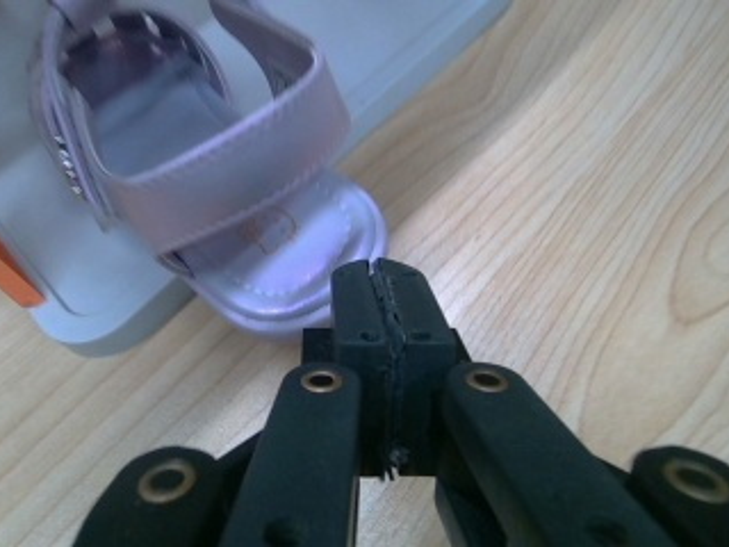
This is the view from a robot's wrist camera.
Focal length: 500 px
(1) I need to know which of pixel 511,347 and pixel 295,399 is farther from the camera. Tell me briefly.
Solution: Farther: pixel 511,347
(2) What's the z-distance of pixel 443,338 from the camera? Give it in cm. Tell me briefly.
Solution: 7.5 centimeters, roughly.
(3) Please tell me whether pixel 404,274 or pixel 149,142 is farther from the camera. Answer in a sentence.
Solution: Pixel 149,142 is deeper.
